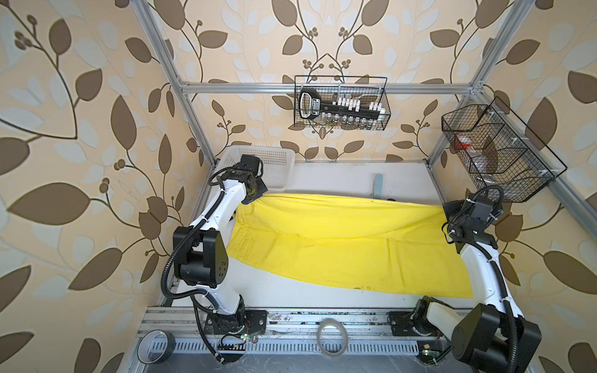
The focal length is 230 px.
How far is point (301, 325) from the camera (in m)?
0.764
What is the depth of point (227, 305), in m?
0.601
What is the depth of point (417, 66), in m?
0.886
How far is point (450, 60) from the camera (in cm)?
86.5
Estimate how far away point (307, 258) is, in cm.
89.9
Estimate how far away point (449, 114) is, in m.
0.858
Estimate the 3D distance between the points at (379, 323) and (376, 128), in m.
0.703
